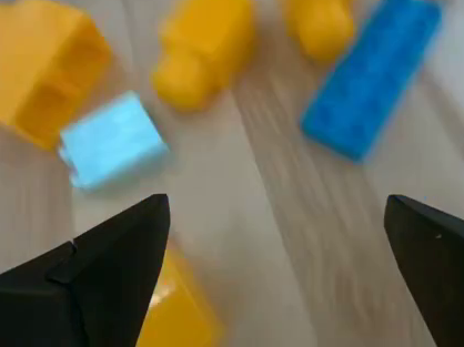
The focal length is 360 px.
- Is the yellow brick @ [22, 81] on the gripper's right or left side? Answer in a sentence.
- Relative to the end effector, the yellow brick @ [22, 81] falls on the left.
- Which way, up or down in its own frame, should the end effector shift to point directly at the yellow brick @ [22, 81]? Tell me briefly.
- It's up.
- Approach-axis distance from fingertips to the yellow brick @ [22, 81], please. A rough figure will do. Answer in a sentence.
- The along-axis distance from the fingertips to the yellow brick @ [22, 81] works out to 0.06 meters.
